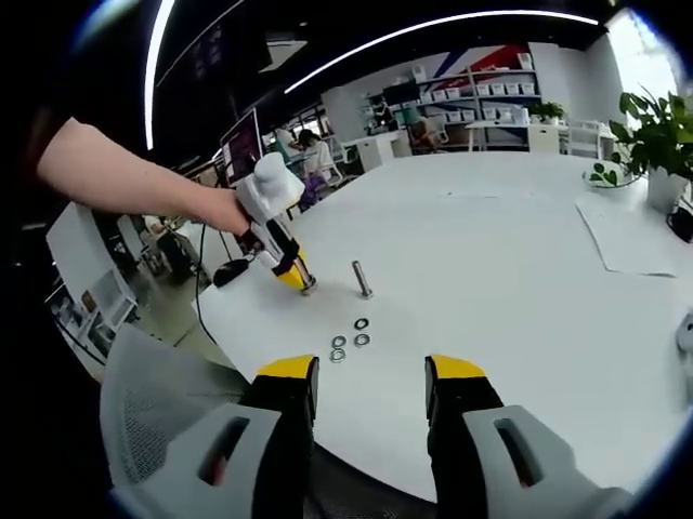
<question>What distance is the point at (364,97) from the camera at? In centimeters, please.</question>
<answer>501 cm</answer>
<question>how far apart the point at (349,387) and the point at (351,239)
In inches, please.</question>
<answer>13 in</answer>
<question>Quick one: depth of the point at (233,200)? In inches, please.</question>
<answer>10 in</answer>
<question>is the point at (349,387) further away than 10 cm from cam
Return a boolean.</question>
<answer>true</answer>
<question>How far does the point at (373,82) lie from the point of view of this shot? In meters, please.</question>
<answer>4.69 m</answer>
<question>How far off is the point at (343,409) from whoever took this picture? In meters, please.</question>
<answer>0.19 m</answer>
